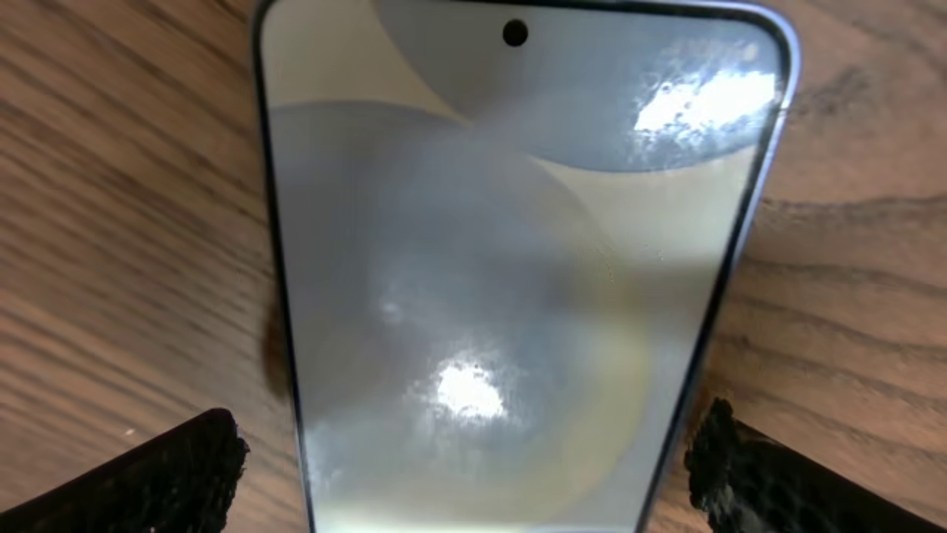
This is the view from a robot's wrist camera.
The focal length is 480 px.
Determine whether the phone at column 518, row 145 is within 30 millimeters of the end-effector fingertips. No.
